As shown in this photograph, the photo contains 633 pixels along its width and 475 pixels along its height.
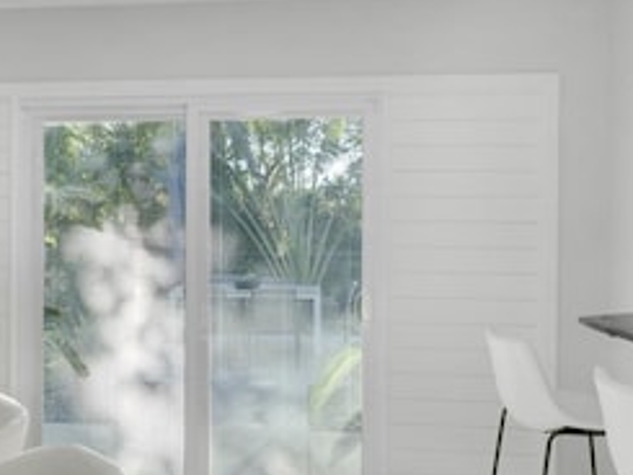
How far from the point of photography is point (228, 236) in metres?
3.86

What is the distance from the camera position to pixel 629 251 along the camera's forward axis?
3.56 metres

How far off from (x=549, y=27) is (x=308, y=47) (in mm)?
1071

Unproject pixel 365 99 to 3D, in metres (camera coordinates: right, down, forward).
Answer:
(0.22, -0.65, 3.85)

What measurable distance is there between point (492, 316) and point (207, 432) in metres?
1.43

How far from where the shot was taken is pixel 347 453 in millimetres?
3891

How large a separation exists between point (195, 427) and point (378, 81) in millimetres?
1847

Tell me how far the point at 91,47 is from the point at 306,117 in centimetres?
109

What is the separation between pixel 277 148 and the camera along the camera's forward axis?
3.87 meters

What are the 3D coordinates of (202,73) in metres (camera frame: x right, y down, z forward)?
(-0.55, -0.78, 3.79)

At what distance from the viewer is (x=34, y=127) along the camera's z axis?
3868 mm

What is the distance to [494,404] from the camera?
3790 mm

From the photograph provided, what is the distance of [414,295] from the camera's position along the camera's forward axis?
3.79 meters

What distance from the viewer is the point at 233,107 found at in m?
3.84

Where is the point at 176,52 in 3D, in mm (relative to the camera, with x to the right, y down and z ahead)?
(-672, -882, 3791)

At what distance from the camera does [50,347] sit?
12.7 ft

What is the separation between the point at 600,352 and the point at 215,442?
1790 millimetres

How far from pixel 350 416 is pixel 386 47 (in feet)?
5.69
